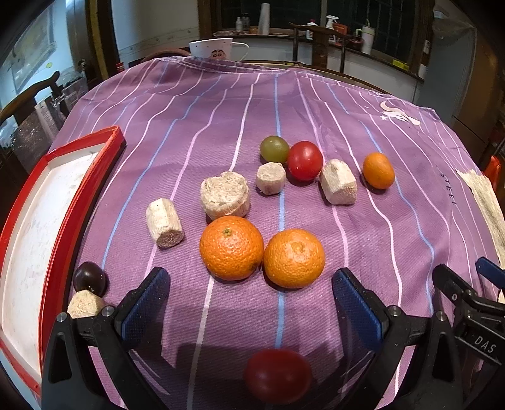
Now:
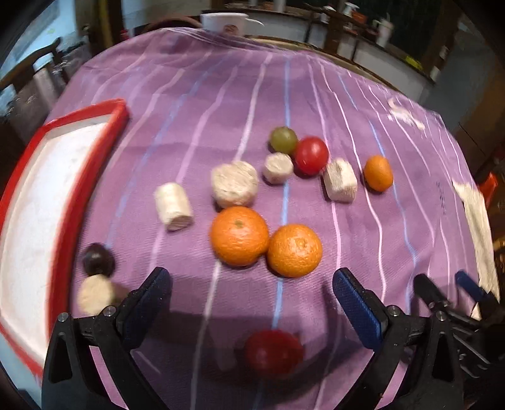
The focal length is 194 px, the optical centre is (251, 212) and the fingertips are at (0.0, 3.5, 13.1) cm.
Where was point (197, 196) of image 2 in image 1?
[189, 212]
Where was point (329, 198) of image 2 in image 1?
[329, 202]
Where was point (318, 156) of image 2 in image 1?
[312, 159]
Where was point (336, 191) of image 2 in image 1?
[334, 192]
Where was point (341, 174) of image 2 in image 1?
[337, 174]
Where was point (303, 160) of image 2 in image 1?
[296, 166]
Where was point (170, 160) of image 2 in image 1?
[162, 180]
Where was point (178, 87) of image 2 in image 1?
[171, 112]
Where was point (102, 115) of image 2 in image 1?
[100, 143]
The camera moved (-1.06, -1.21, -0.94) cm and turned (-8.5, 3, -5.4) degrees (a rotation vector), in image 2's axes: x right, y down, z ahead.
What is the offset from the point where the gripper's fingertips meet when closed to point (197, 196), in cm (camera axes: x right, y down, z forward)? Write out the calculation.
Same point in image 1: (189, 212)
Lens distortion: small
With the camera's turn undone = (189, 212) rotated by (8.5, -3, 5.4) degrees = (178, 176)
Disparity in y = 176 − 196 = -20 px
Pixels from centre = 176 − 212 = -36 px
Depth = (focal length × move down − pixels from centre × move ahead) / disparity = (194 × (-1.21) − (-36) × (-0.94)) / (-20) = (-234.74 − 33.84) / (-20) = -268.58 / (-20) = 13.4 cm
Right of the camera = (x − centre x) × depth / focal length = (197 − 251) × 13.4 / 194 = -3.7 cm
Down from the camera = (y − centre y) × depth / focal length = (196 − 212) × 13.4 / 194 = -1.1 cm
From the fingertips = (right, down, depth) − fingertips = (-3.7, -1.1, 13.4) − (0.0, 3.5, 13.1) = (-3.7, -4.6, 0.3) cm
If I closed now, would that point be between the fingertips? no
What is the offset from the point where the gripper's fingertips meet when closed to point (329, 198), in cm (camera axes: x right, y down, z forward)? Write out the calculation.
Same point in image 1: (329, 202)
Lens distortion: small
With the camera's turn undone = (329, 202) rotated by (8.5, -3, 5.4) degrees = (321, 180)
Disparity in y = 180 − 198 = -18 px
Pixels from centre = 180 − 212 = -32 px
Depth = (focal length × move down − pixels from centre × move ahead) / disparity = (194 × (-1.21) − (-32) × (-0.94)) / (-18) = (-234.74 − 30.08) / (-18) = -264.82 / (-18) = 14.7 cm
Right of the camera ≈ 6.3 cm
Down from the camera ≈ -1.1 cm
From the fingertips = (right, down, depth) − fingertips = (6.3, -1.1, 14.7) − (0.0, 3.5, 13.1) = (6.3, -4.6, 1.6) cm
If I closed now, would that point be between the fingertips? no
